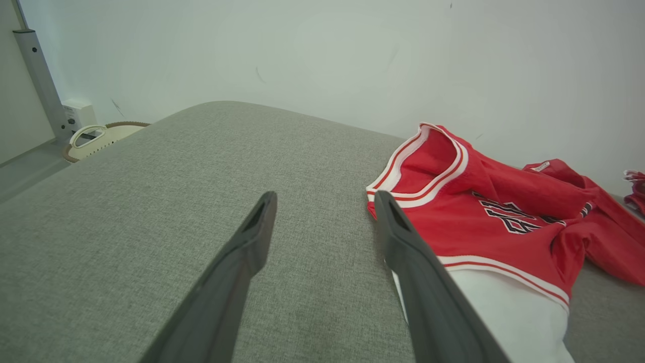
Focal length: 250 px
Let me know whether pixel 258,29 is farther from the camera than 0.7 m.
no
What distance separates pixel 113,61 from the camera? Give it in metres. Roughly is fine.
0.62 m
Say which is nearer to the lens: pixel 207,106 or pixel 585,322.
pixel 585,322
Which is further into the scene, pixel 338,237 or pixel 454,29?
pixel 454,29
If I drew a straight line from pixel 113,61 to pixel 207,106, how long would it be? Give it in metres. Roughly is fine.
0.43 m
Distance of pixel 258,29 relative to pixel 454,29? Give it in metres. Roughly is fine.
0.41 m
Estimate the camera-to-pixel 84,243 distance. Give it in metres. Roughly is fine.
0.18 m
